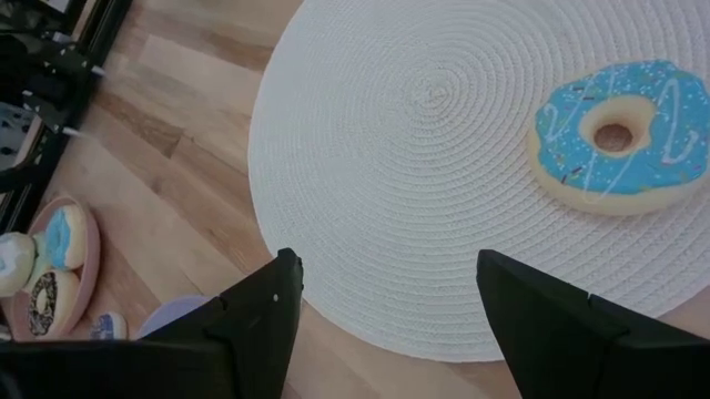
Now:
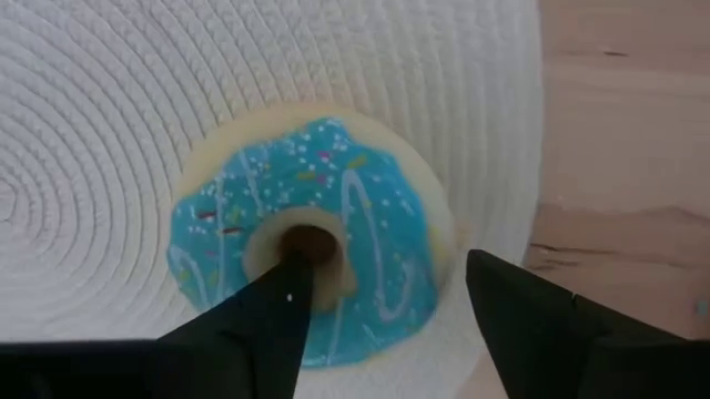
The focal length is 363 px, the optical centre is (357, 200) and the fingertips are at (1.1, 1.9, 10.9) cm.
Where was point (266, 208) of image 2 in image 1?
[613, 91]
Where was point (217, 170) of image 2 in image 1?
[593, 73]
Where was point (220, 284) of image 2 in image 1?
[563, 125]
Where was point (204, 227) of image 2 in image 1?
[573, 95]
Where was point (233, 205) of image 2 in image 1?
[596, 86]
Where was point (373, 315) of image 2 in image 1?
[657, 159]
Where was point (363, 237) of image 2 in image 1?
[667, 113]
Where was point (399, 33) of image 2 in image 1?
out of view
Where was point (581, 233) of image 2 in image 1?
out of view
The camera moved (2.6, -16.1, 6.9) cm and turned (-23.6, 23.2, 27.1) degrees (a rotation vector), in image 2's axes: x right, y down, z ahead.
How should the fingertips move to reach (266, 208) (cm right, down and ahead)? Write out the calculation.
Same point in image 1: (613, 91)
Lens distortion: small
With the camera's turn undone = (613, 91) rotated by (23.6, -23.2, -27.1) degrees = (360, -160)
Shift in y = -160 − 208 = -368 px
Pixels from centre = -160 − 200 = -360 px
Depth = (focal length × move down − pixels from centre × move ahead) / shift = (363 × (-16.1) − (-360) × 6.9) / (-368) = (-5844.3 − (-2484)) / (-368) = -3360.3 / (-368) = 9.1 cm
Right of the camera = (x − centre x) × depth / focal length = (266 − 357) × 9.1 / 363 = -2.3 cm
Down from the camera = (y − centre y) × depth / focal length = (208 − 200) × 9.1 / 363 = 0.2 cm
From the fingertips = (right, down, depth) − fingertips = (-2.3, 0.2, 9.1) − (1.1, 1.9, 10.9) = (-3.4, -1.7, -1.8) cm
If I closed now, would that point be between the fingertips? no
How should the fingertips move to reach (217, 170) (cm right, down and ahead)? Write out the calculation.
Same point in image 1: (593, 73)
Lens distortion: small
With the camera's turn undone = (593, 73) rotated by (23.6, -23.2, -27.1) degrees = (334, -181)
Shift in y = -181 − 170 = -351 px
Pixels from centre = -181 − 200 = -381 px
Depth = (focal length × move down − pixels from centre × move ahead) / shift = (363 × (-16.1) − (-381) × 6.9) / (-351) = (-5844.3 − (-2628.9)) / (-351) = -3215.4 / (-351) = 9.2 cm
Right of the camera = (x − centre x) × depth / focal length = (217 − 357) × 9.2 / 363 = -3.5 cm
Down from the camera = (y − centre y) × depth / focal length = (170 − 200) × 9.2 / 363 = -0.8 cm
From the fingertips = (right, down, depth) − fingertips = (-3.5, -0.8, 9.2) − (1.1, 1.9, 10.9) = (-4.6, -2.7, -1.7) cm
If I closed now, would that point be between the fingertips? no
